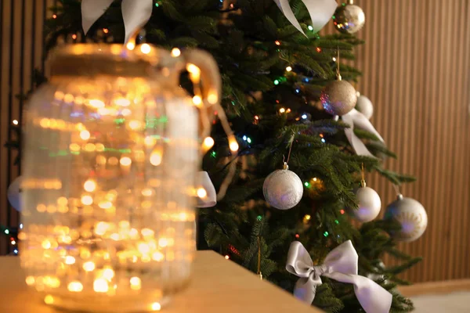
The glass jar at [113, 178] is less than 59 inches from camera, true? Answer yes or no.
yes

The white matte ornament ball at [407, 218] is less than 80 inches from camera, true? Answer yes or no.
yes

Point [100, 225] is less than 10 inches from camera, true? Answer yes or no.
no

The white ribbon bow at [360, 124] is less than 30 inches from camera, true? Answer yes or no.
no

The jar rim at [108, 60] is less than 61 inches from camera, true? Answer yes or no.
yes

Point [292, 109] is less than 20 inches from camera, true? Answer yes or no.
no

